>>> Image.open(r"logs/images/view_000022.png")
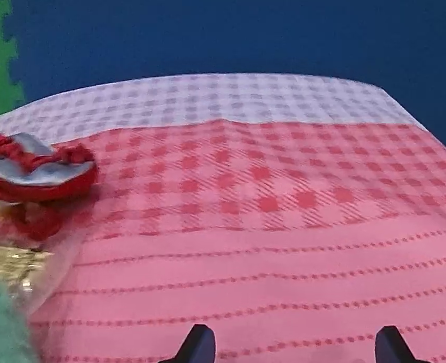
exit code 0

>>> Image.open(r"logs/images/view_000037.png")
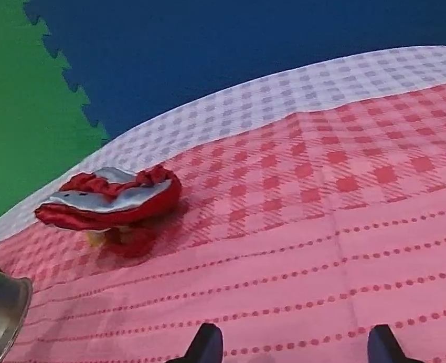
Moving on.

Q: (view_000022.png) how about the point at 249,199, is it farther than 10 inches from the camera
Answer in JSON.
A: {"value": false}
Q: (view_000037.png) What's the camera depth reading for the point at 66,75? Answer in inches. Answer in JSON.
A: {"value_in": 19.1}
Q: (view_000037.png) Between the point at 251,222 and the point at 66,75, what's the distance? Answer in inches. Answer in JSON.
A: {"value_in": 17.8}
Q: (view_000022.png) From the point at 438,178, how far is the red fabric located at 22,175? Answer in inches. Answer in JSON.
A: {"value_in": 12.5}
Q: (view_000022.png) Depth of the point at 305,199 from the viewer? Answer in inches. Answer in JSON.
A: {"value_in": 8.4}
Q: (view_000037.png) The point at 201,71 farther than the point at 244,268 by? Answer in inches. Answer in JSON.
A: {"value_in": 11.2}
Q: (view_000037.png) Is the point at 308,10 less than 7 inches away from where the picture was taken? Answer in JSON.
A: {"value": false}
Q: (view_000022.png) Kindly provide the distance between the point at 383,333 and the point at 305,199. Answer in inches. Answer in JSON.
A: {"value_in": 5.0}
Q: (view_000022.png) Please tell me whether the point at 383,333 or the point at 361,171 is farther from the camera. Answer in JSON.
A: {"value": "point at 361,171"}
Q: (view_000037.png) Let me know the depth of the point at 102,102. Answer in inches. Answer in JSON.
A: {"value_in": 19.9}
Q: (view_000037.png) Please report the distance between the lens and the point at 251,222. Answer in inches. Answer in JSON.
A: {"value_in": 8.2}
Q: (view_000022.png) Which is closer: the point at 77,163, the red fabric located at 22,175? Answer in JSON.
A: {"value": "red fabric located at 22,175"}
